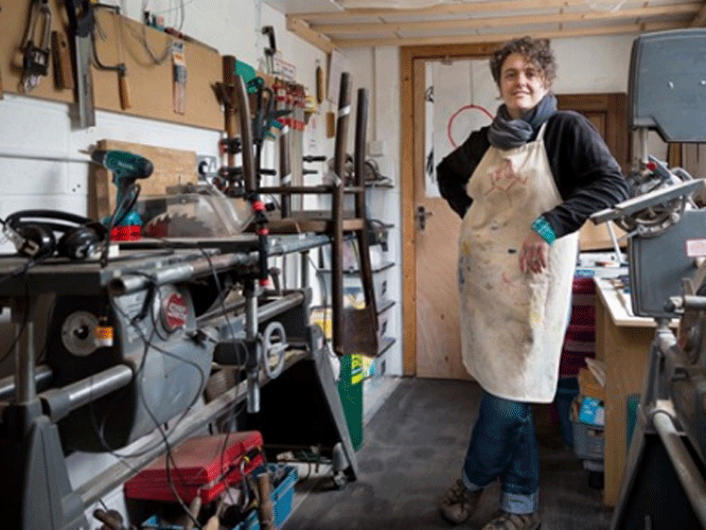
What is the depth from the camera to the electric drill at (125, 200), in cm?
181.0
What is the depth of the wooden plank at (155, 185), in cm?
237.3
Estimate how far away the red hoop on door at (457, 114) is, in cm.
439.5
